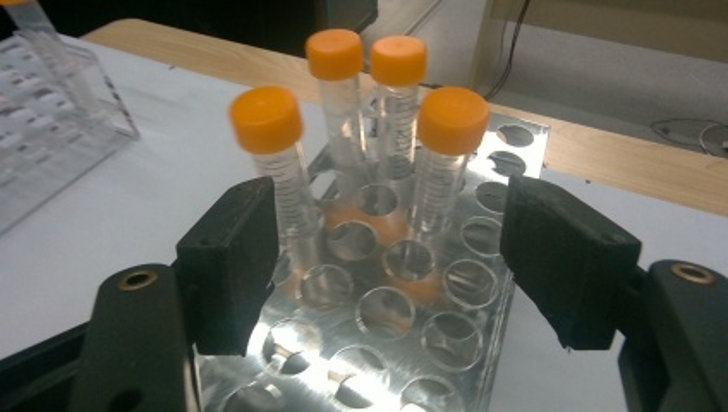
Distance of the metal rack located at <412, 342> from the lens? around 4.7 in
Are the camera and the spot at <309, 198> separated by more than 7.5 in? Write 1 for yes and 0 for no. 0
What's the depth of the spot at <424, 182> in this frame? around 5.2 in
